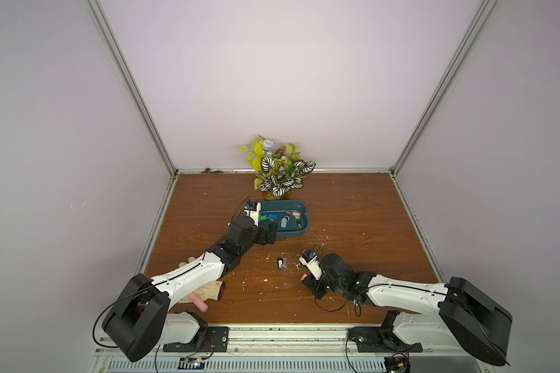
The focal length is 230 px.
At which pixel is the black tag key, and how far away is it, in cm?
(281, 263), 91.3 cm
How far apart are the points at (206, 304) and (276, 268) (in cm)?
28.1
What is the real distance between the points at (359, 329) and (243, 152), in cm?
78.5
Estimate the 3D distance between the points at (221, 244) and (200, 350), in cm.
35.2
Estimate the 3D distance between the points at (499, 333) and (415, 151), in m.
0.88
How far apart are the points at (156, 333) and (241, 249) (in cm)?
28.9
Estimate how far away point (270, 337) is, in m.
0.77
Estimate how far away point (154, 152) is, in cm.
113.1
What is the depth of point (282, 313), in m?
0.81
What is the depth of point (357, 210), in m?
1.08
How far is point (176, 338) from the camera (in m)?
0.58
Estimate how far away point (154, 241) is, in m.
1.01
